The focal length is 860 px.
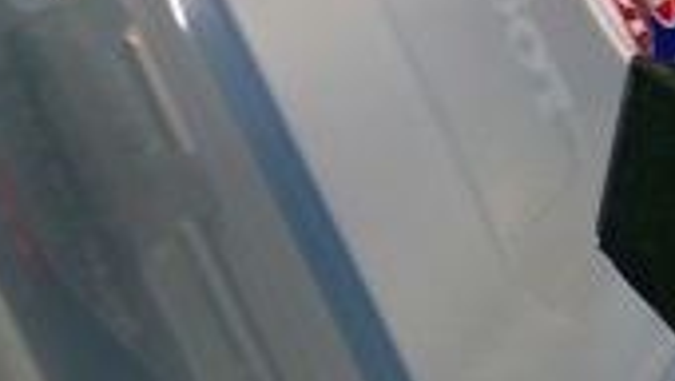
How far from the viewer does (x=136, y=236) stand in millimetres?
87

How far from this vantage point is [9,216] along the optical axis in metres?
0.104

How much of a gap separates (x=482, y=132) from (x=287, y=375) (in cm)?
4.1

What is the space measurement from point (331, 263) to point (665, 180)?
0.138 ft

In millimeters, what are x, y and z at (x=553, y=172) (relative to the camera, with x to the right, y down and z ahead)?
(25, -2, 106)

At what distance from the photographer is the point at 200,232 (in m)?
0.083

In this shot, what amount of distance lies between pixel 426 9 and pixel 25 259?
62 mm

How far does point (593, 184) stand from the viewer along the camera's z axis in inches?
4.41

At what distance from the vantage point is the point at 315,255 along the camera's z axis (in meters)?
0.080

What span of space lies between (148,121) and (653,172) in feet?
0.187

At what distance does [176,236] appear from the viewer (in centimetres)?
8.4

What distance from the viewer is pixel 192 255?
0.084 meters

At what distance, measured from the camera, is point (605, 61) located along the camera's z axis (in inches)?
5.08

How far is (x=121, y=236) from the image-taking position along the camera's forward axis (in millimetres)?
89

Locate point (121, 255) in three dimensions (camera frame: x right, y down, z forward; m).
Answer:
(-0.023, 0.007, 0.091)

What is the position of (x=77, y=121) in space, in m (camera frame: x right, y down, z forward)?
(-0.027, -0.007, 0.087)

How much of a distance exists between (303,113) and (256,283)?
1.8cm

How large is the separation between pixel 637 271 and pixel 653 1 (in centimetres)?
5.9
